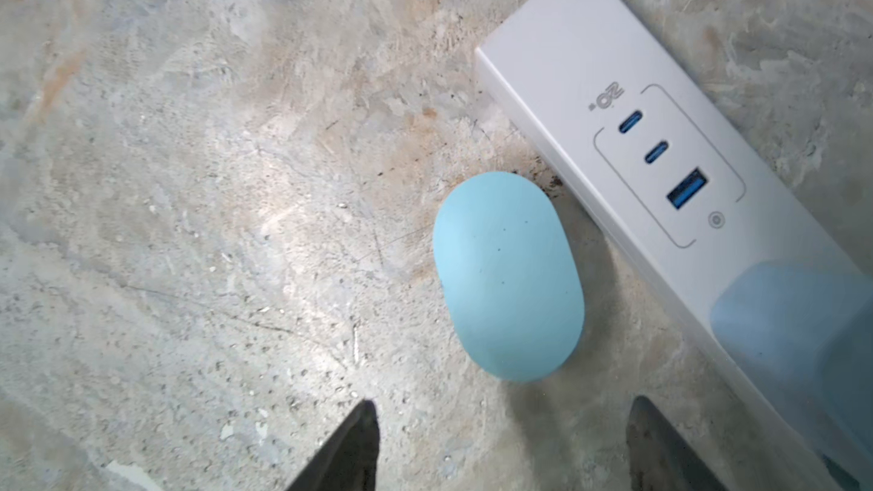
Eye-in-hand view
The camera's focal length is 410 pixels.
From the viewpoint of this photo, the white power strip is 11.8 cm away.
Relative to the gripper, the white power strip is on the right.
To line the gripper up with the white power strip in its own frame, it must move 3.9 cm up.
